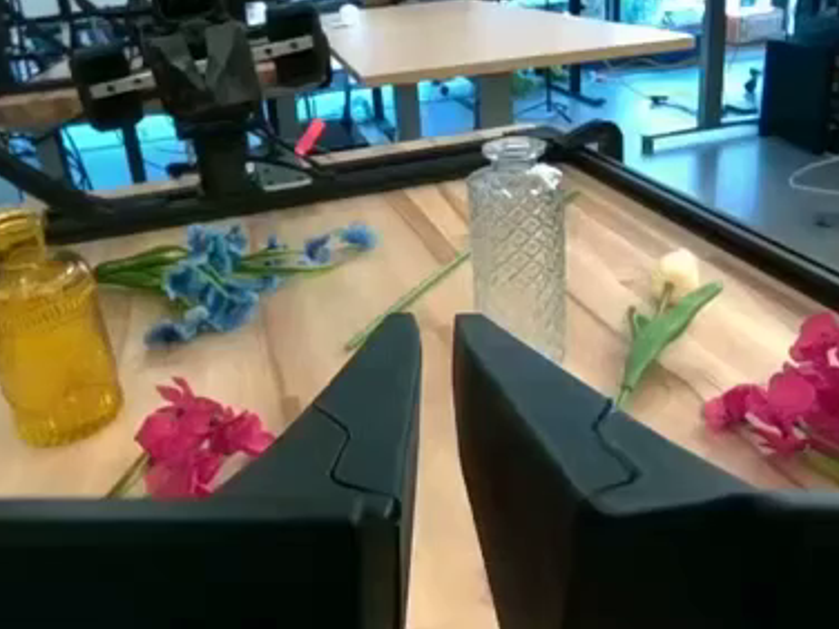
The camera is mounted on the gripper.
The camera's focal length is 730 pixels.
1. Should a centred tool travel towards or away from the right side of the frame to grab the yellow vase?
Away from
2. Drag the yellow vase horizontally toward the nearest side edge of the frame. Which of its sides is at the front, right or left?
Left
